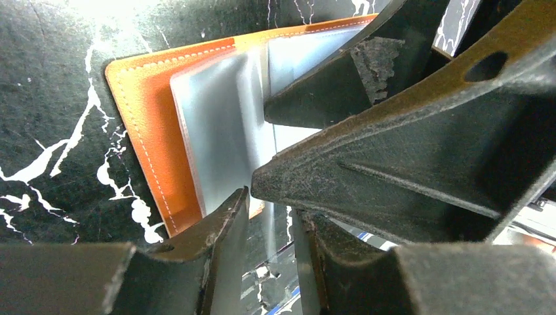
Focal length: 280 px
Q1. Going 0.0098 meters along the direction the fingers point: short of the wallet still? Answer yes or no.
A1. yes

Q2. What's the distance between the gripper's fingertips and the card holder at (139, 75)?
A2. approximately 0.081 meters

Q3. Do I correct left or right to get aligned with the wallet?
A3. left

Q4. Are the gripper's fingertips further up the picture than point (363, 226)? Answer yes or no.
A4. yes

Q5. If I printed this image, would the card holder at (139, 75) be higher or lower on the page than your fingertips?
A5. higher

